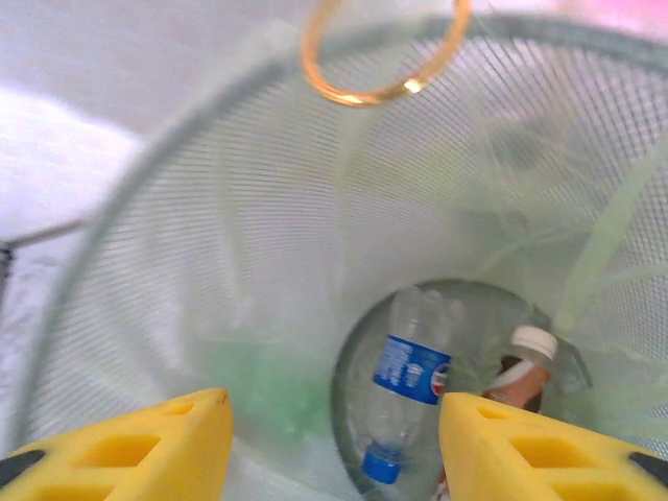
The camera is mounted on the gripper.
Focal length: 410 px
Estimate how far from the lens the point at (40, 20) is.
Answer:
321 millimeters
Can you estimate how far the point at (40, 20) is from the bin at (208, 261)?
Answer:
277 millimeters
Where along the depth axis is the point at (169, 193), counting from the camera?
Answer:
178 millimeters
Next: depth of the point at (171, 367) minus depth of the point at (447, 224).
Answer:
-58 millimeters
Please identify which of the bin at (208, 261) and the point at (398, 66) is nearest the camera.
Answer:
the point at (398, 66)
